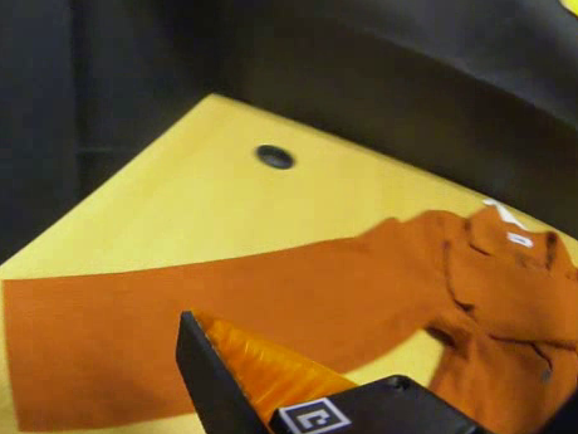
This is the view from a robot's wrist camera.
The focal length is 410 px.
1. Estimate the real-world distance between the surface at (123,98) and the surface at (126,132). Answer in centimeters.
7.2 centimetres
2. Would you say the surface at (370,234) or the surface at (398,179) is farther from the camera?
the surface at (398,179)
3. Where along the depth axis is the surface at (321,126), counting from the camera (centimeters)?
63.1 centimetres
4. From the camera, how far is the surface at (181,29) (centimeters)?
53.1 centimetres
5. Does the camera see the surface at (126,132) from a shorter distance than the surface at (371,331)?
no
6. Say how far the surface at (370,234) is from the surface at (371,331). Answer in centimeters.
13.7 centimetres
